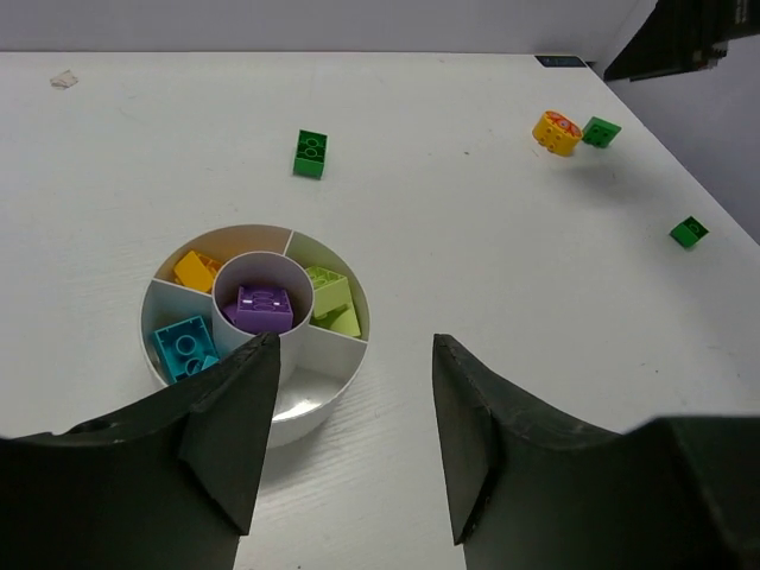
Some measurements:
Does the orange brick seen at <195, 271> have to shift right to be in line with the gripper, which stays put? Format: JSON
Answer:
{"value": true}
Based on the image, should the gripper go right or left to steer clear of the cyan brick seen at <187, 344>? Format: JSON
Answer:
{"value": "right"}
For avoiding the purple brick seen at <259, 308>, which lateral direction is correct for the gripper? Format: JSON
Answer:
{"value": "right"}
